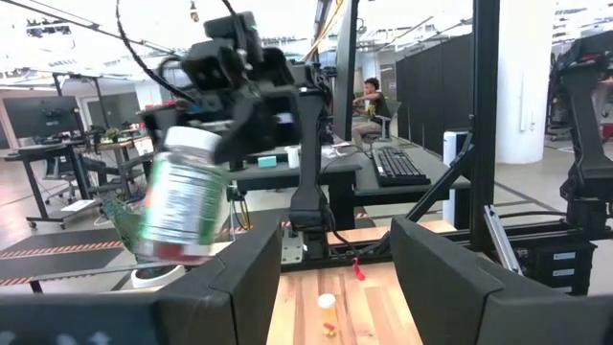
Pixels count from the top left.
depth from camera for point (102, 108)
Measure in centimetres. 456.5 cm
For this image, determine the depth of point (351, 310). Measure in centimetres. 53.4 cm
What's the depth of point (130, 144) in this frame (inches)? 165.9 in
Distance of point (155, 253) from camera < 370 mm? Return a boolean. true
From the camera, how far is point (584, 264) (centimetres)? 65.7 cm
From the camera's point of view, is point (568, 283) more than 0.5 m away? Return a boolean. true
